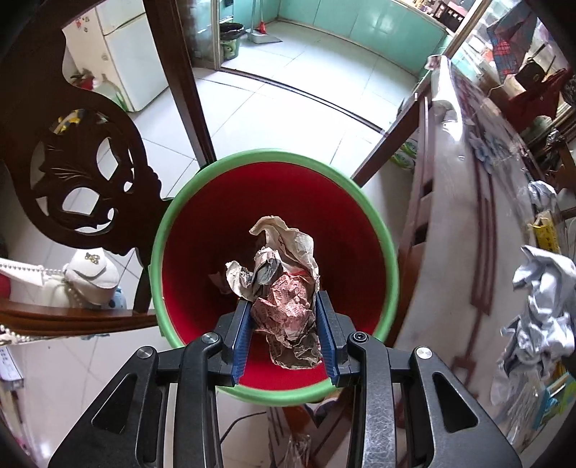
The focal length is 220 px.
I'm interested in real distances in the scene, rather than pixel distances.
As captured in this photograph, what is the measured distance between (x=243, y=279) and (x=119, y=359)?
1.001 m

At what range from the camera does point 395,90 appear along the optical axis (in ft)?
4.510

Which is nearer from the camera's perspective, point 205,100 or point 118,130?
point 118,130

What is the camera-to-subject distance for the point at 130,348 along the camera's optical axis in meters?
0.665

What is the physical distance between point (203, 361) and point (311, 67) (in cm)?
179.9

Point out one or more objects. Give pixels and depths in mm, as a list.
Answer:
- crumpled newspaper wad [284,288]: 95 mm
- red bin [381,252]: 213 mm

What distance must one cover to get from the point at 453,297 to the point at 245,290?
0.153 meters

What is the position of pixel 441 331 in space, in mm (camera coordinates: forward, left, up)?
(122, -116, -70)

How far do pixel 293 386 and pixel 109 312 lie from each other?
0.286 meters

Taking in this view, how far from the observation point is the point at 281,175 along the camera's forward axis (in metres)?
0.234

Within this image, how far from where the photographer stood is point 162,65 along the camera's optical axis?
0.637 feet

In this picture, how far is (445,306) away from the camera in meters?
0.130

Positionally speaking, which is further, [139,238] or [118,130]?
[139,238]

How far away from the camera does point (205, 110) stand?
1.034m

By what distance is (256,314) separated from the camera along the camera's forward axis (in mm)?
97

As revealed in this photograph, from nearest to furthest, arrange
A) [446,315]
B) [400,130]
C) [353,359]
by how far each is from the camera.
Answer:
[353,359] < [446,315] < [400,130]

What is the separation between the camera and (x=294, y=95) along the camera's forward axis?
114.5 centimetres

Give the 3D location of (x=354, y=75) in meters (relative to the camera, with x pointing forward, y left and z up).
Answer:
(1.336, -0.549, 1.274)
